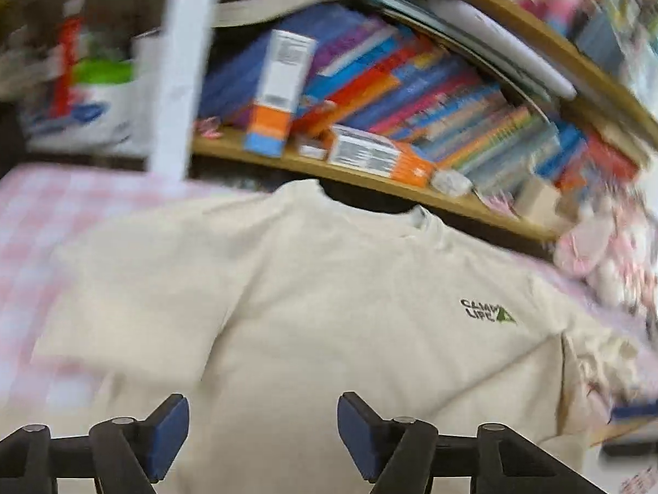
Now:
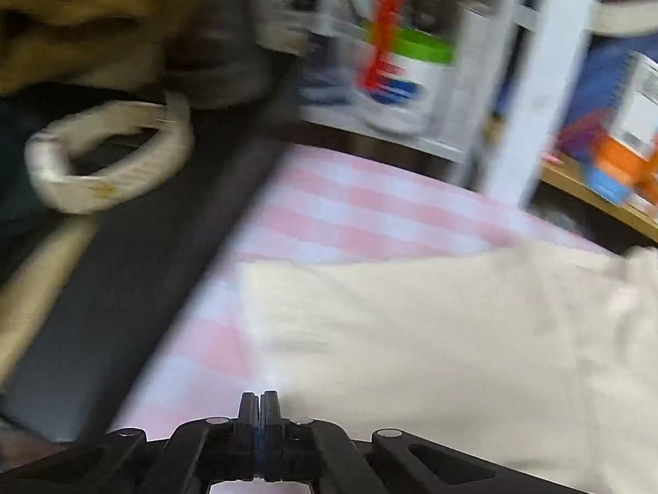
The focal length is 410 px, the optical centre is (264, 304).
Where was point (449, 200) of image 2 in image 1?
[116, 182]
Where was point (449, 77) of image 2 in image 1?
[131, 92]
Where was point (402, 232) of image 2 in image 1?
[66, 208]
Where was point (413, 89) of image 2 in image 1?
[104, 108]
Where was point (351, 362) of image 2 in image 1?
[3, 283]
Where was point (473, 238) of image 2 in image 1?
[125, 204]
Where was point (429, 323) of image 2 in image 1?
[63, 257]
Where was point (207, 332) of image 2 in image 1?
out of view
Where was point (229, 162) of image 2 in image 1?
out of view
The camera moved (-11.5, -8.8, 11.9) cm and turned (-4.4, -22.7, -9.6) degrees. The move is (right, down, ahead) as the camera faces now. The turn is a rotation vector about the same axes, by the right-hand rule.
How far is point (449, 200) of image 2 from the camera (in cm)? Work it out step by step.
Match in image 1: (116, 182)
Lens distortion: too large to triangulate
Depth by eye ≈ 29.6 cm
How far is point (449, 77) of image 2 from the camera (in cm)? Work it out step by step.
Match in image 1: (131, 92)
Lens distortion: too large to triangulate
Depth by eye ≈ 31.2 cm
